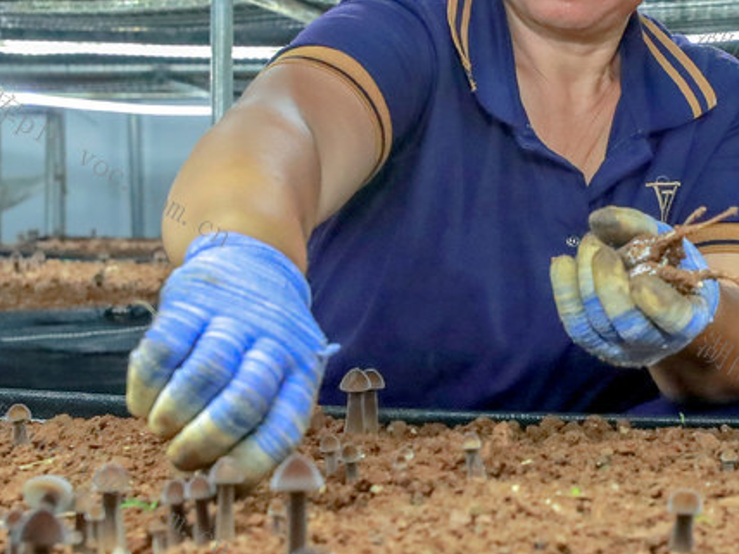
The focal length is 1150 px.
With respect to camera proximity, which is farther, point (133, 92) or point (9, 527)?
point (133, 92)

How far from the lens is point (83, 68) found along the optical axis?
24.9 feet

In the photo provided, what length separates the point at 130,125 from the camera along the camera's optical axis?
13786 millimetres

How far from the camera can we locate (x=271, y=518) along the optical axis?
1318mm

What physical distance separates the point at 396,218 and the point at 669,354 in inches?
27.9

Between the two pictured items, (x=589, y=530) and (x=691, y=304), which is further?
(x=691, y=304)

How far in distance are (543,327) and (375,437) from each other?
0.61m

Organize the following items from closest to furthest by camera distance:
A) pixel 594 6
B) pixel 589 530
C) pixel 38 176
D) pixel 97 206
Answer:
1. pixel 589 530
2. pixel 594 6
3. pixel 38 176
4. pixel 97 206

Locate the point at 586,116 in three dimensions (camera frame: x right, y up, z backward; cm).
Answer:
(44, 33, -231)

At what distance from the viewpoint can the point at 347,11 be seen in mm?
2136

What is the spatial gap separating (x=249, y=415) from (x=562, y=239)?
1137 millimetres

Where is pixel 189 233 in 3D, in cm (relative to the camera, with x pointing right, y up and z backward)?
(-23, 6, -150)

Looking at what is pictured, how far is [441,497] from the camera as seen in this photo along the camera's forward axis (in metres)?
1.43

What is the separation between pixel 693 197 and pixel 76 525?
143 centimetres

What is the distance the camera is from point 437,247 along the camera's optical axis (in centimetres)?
227

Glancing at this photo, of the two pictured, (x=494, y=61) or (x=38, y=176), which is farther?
(x=38, y=176)

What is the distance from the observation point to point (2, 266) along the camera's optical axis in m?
6.69

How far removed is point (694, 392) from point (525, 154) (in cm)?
56

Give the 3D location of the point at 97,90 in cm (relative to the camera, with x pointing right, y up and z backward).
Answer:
(-210, 146, -923)

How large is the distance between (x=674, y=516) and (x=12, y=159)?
14.1 m

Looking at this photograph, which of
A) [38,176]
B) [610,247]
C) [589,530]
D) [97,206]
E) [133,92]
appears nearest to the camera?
[589,530]

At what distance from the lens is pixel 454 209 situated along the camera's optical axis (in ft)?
7.39

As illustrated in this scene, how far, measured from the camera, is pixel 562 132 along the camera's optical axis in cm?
228
